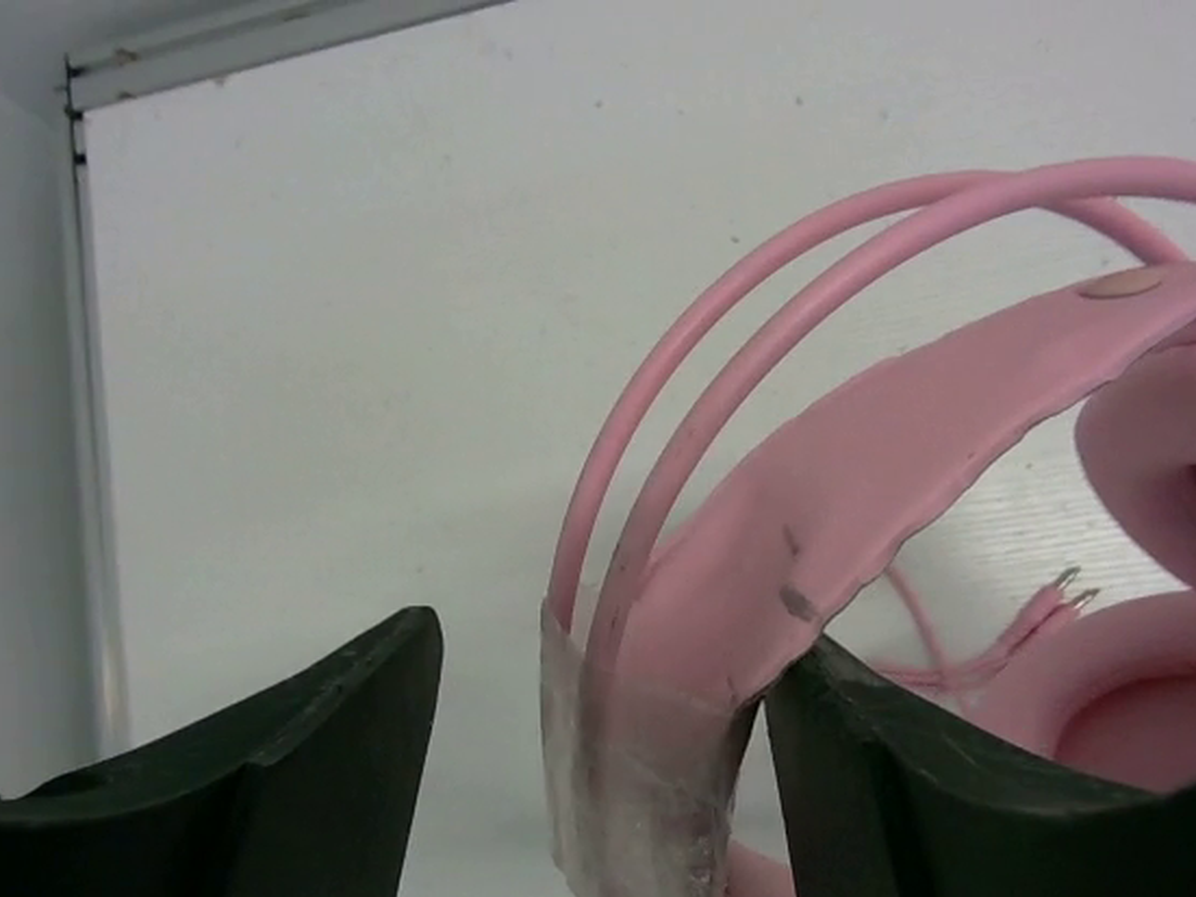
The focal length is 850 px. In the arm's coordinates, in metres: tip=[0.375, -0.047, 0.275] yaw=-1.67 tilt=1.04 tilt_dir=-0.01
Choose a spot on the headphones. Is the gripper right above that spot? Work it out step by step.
Headphones: pixel (1190, 357)
Where the gripper would land: (697, 639)
Error right in the image ~ 0.110 m
Error up in the image ~ 0.046 m
Image right, in the arm's axes = (cos(yaw), sin(yaw)) = (cos(-1.67), sin(-1.67)) = (-0.099, -0.995)
Image up, in the arm's axes = (-sin(yaw), cos(yaw)) = (0.995, -0.099)
Move = error right * image right + error up * image up = 0.110 * (-0.099, -0.995) + 0.046 * (0.995, -0.099) = (0.035, -0.114) m
Goal = tip + move = (0.375, -0.047) + (0.035, -0.114) = (0.410, -0.161) m
Length of the move = sqrt(0.035**2 + (-0.114)**2) = 0.119 m
Lined up (within 0.02 m)? 0.119 >= 0.02, so no
